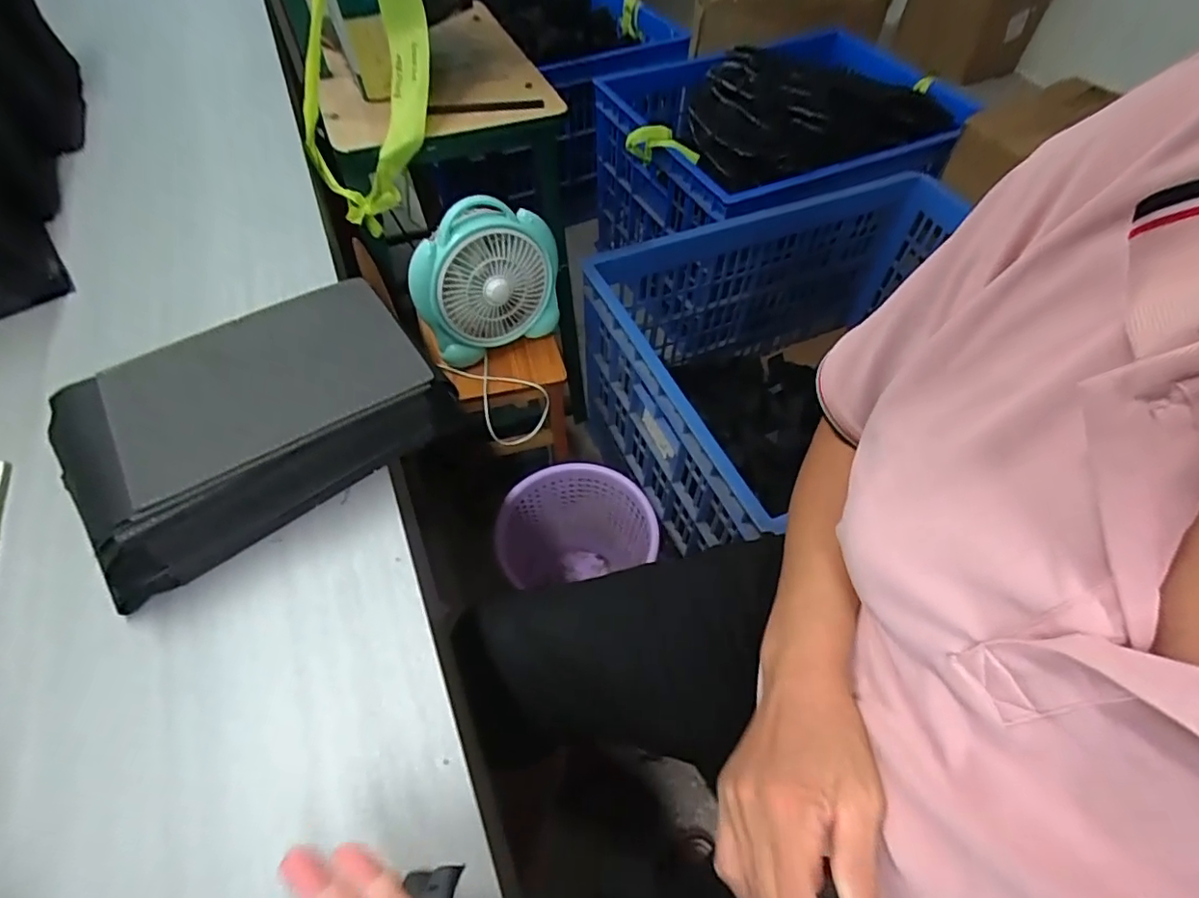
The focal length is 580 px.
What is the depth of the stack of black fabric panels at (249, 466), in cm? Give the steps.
Opposite edges: (81, 520), (412, 342)
Actual size ~ 31.0 cm
Apparent size = sqrt((412 - 81)**2 + (520 - 342)**2) = 376 px
Depth = focal length * actual size / apparent size = 580 * 31.0 / 376 = 47.8 cm
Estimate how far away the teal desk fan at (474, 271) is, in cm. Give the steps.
Opposite edges: (470, 195), (470, 366)
Actual size ~ 26.8 cm
Apparent size = 366 - 195 = 171 px
Depth = focal length * actual size / apparent size = 580 * 26.8 / 171 = 90.9 cm
